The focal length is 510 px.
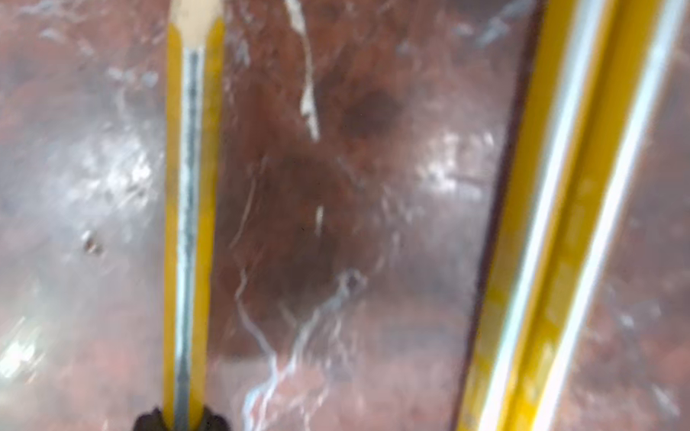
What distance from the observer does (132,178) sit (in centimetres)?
8.8

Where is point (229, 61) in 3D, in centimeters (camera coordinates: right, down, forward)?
(-1.8, -2.3, 7.9)

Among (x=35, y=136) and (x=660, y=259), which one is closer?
(x=35, y=136)

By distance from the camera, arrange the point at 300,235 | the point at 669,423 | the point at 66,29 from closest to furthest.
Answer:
the point at 66,29 → the point at 300,235 → the point at 669,423

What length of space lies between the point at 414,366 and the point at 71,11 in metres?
0.090

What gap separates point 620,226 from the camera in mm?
101

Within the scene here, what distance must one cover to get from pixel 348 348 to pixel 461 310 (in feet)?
0.072

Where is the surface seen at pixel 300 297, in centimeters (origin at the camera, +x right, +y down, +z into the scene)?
(-1.0, 1.4, 10.4)

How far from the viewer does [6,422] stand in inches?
4.71

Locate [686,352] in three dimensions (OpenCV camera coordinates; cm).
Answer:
(5.5, 2.0, 11.5)

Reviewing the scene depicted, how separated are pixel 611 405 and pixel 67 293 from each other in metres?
0.107

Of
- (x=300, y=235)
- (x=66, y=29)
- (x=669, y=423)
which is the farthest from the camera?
(x=669, y=423)

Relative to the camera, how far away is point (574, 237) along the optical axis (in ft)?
0.308

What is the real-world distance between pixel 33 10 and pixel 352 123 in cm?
5.5

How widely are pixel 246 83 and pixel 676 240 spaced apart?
7.2cm

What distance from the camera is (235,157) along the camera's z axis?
0.088m

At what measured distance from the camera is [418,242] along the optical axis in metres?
0.100

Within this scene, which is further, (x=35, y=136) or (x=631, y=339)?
(x=631, y=339)

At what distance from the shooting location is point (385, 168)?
91 millimetres

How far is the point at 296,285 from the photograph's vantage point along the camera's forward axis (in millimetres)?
103

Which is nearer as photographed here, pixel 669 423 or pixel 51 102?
pixel 51 102

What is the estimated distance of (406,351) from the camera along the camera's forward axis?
113mm

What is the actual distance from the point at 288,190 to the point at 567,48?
4.4cm
